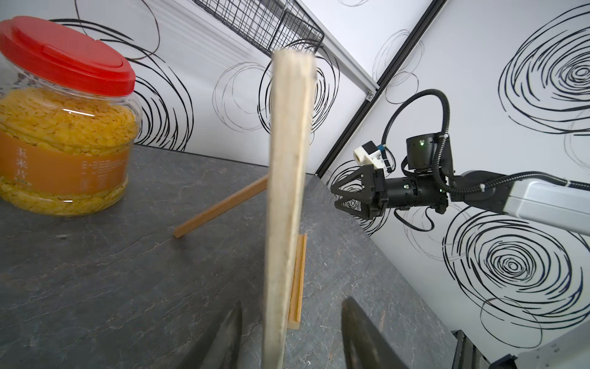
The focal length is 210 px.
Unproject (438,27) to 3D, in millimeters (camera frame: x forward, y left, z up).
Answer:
(730, -516, 531)

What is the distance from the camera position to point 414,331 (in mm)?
520

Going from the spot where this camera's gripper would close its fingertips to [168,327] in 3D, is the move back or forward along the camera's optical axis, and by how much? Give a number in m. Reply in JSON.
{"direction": "forward", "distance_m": 0.167}

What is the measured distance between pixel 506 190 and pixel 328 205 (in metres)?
0.516

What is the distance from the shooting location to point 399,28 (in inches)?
28.57

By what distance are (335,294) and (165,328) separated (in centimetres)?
33.4

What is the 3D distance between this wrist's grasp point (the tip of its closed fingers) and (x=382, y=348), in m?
0.042

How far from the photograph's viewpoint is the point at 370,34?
67.8cm

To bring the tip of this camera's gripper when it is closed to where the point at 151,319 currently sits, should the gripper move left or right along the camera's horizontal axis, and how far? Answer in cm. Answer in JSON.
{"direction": "left", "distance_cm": 17.8}

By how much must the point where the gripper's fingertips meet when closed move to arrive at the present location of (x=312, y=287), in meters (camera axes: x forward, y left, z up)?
(0.347, -0.042, -0.152)

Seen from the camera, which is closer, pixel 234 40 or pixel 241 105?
pixel 234 40

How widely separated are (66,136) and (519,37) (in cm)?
103.4

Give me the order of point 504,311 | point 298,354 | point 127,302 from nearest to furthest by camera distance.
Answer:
point 127,302 < point 298,354 < point 504,311

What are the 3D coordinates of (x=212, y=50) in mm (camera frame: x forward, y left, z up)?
(482, 188, 299)

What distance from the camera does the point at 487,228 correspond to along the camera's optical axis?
614mm

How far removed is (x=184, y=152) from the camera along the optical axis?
591 mm

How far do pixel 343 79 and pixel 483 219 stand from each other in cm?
61.2

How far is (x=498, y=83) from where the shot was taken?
61.5 cm

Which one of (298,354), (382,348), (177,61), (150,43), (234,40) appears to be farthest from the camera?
(234,40)

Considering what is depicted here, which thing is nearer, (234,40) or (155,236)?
(155,236)

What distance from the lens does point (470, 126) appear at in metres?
0.654

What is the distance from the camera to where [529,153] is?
0.564 metres

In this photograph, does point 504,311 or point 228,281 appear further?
point 504,311

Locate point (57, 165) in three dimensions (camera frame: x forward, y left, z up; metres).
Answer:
(0.243, 0.278, 0.024)

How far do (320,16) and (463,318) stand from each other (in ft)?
3.059

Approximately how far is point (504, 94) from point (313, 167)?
0.668 m

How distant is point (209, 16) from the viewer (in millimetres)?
440
